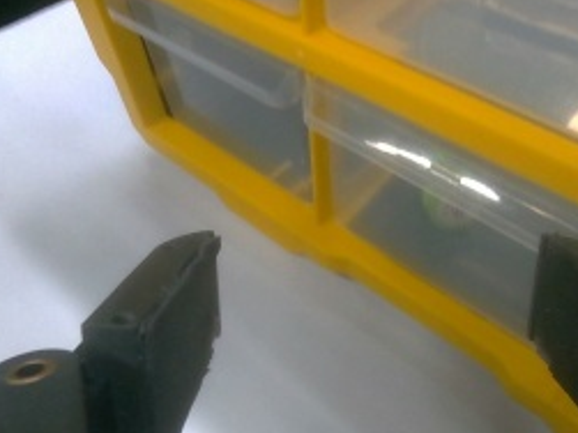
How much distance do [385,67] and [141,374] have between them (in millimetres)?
115

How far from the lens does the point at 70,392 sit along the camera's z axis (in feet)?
0.21

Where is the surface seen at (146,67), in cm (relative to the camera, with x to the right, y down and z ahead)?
(-7.3, -7.7, 26.8)

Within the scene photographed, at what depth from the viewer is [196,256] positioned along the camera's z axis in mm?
93

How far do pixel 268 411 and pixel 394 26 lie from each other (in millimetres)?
153

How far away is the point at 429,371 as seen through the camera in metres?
0.21

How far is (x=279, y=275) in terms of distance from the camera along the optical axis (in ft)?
0.81

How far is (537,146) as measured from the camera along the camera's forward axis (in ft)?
0.41

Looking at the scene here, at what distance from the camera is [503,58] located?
0.12 metres

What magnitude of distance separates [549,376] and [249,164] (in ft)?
0.55

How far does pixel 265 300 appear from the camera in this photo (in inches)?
9.36

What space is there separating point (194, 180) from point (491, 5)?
0.665 ft

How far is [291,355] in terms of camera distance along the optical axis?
21.9cm

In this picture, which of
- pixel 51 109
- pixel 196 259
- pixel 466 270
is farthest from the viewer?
pixel 51 109

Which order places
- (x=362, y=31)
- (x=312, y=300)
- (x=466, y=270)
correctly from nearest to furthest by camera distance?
(x=362, y=31) → (x=466, y=270) → (x=312, y=300)

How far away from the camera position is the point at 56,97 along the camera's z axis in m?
0.35

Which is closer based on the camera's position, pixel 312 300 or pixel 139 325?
pixel 139 325

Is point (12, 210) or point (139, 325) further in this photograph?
point (12, 210)

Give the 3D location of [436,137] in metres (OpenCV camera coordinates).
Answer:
(0.044, -0.024, 0.147)

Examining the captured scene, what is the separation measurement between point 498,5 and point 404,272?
12.1 cm

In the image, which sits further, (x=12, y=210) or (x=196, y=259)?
(x=12, y=210)

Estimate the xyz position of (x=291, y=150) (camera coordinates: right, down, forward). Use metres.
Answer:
(0.002, -0.029, 0.226)

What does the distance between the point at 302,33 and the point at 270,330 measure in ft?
0.42
